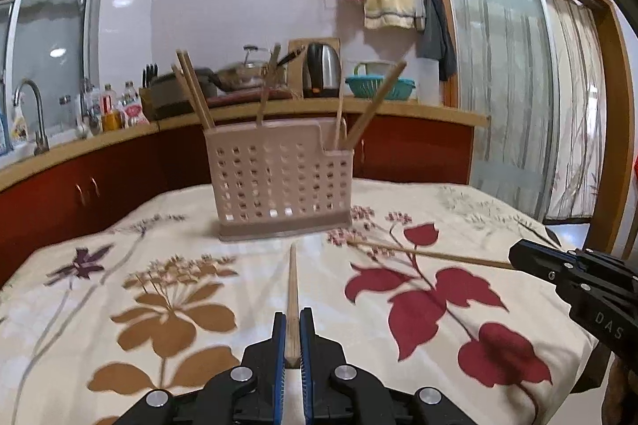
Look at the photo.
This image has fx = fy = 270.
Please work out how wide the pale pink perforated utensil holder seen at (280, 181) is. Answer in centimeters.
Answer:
about 18.0 centimeters
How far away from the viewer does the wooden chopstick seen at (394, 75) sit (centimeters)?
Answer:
about 23.5 centimeters
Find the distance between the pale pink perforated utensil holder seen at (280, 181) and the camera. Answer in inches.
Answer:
about 12.8 inches
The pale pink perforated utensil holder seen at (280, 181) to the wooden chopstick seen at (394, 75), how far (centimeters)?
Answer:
about 18.7 centimeters
